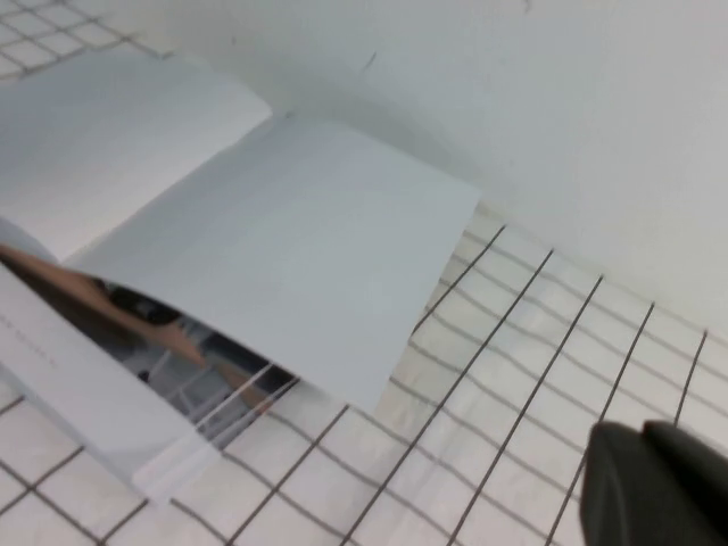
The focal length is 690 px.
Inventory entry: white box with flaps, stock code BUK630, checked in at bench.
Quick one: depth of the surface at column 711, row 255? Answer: 0.576 m
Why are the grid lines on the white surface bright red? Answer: The grid lines aren't bright red; they are dark, close to black or grey.
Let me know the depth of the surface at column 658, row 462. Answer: 0.099 m
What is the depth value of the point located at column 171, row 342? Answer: 0.435 m
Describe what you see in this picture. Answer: An open white box with raised flaps sits on a white surface marked with a grid of dark lines, and some dark and brown items can be partly seen inside it. A plain pale wall or panel rises behind it. A dark, blurry object, probably part of the gripper, shows at the bottom right.
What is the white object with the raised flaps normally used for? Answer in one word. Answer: Packaging
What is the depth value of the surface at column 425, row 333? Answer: 0.521 m
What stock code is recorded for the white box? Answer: The recorded stock code is BUK630.
